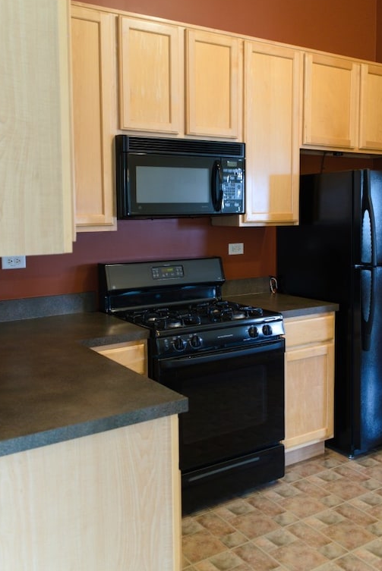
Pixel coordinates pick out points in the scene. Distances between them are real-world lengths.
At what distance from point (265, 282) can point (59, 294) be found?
4.43 ft

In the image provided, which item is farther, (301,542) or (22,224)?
(301,542)

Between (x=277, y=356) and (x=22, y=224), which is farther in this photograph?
(x=277, y=356)

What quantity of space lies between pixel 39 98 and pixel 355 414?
2.57 meters

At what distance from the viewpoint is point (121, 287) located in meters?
2.92

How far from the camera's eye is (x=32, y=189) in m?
1.19

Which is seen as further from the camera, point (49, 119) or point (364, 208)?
point (364, 208)

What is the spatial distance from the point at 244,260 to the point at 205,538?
1.64 meters

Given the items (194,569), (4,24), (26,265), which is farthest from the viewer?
(26,265)

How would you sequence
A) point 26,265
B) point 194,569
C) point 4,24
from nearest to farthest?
point 4,24 → point 194,569 → point 26,265

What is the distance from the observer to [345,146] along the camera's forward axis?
3407 millimetres

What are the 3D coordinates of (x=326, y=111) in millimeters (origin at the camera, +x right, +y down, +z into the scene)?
(811, -1048, 3298)

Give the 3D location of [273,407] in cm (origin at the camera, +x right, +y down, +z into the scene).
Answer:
(42, 62, 287)

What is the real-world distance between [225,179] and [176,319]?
0.80 m

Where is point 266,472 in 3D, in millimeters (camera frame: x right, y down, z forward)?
(380, 940, 2877)

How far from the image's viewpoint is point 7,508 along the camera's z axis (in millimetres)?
1323

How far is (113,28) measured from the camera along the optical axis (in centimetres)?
254

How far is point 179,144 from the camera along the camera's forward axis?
2789 mm

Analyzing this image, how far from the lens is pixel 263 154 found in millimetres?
3102

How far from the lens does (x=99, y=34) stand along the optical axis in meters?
2.51

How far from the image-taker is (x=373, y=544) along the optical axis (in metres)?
2.41

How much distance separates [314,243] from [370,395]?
921mm

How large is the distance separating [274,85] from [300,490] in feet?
7.10
